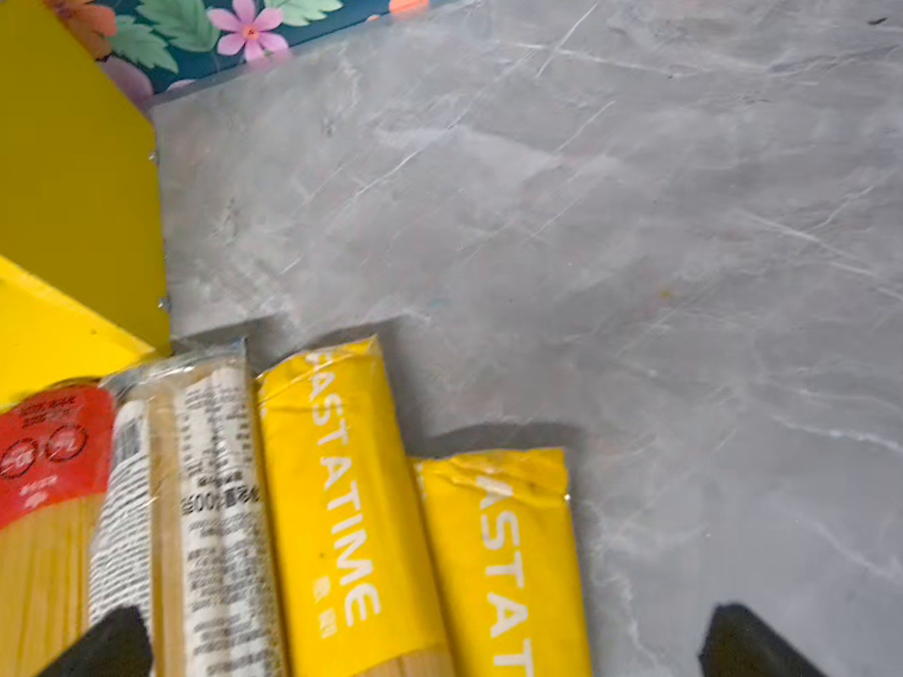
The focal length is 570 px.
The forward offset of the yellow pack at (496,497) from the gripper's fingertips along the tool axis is 12.3 centimetres.
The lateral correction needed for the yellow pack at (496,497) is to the right.
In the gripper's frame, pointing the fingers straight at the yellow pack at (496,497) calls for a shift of 3.4 centimetres to the right and 9.1 centimetres down.
